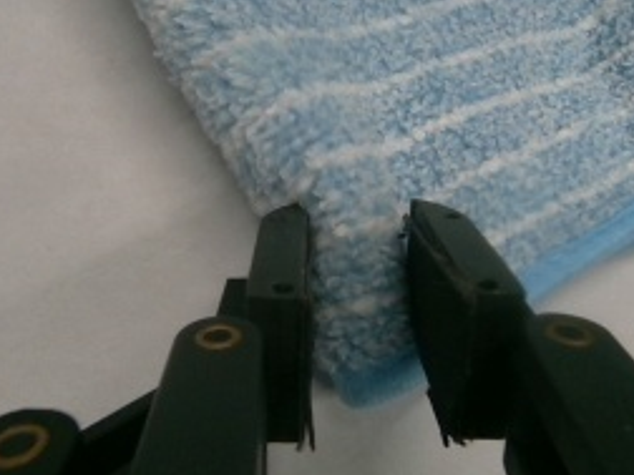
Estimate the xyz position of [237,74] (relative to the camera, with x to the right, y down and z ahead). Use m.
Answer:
(-0.019, -0.038, 0.126)

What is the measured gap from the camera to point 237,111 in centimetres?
12.3

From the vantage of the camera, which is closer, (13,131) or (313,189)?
(313,189)

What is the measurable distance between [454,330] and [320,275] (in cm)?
2.8

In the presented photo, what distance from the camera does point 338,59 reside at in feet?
0.48

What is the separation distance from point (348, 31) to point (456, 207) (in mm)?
61

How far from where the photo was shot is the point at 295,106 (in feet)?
0.41

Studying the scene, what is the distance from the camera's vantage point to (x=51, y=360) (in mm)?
119

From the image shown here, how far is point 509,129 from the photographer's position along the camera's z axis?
162 mm

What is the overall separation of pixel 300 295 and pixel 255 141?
0.05m

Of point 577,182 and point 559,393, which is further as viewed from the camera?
point 577,182

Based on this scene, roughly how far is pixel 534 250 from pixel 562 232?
19 millimetres

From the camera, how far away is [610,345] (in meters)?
0.07

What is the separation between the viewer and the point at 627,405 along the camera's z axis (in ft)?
0.19

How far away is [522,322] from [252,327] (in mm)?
36

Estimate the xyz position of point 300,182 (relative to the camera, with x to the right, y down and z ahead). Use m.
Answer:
(-0.003, -0.010, 0.101)

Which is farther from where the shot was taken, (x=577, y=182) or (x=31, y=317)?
(x=577, y=182)

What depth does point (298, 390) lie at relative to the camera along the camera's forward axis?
0.08 meters

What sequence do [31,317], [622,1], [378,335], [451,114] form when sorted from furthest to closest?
1. [622,1]
2. [451,114]
3. [31,317]
4. [378,335]

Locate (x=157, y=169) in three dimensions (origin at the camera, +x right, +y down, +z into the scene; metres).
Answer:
(-0.042, -0.018, 0.141)

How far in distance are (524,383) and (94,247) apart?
10.2 cm

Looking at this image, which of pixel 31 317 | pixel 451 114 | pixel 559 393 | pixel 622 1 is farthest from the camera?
pixel 622 1

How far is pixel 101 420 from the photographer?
0.07 m
